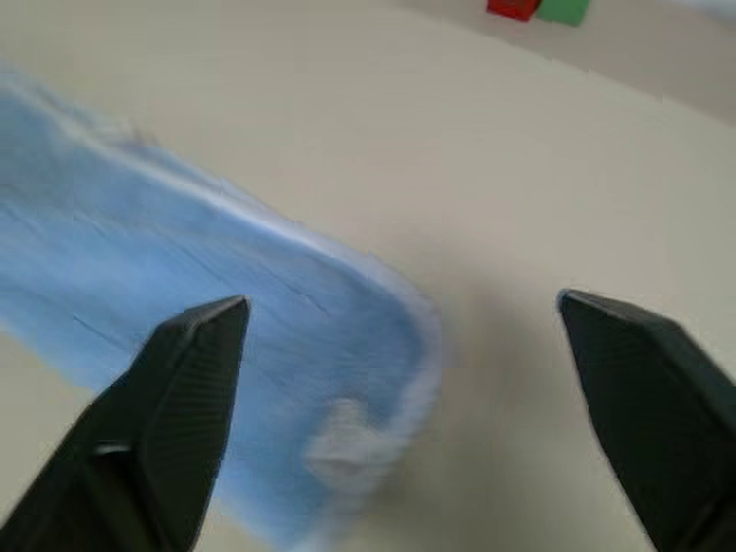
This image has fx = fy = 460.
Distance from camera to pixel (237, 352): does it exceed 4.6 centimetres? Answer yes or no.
yes
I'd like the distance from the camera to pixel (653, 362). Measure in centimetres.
7 centimetres
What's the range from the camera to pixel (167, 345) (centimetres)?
7 centimetres
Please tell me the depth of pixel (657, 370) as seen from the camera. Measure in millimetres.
67 millimetres
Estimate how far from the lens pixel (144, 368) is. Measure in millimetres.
65 millimetres
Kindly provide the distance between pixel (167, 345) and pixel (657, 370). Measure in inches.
3 inches
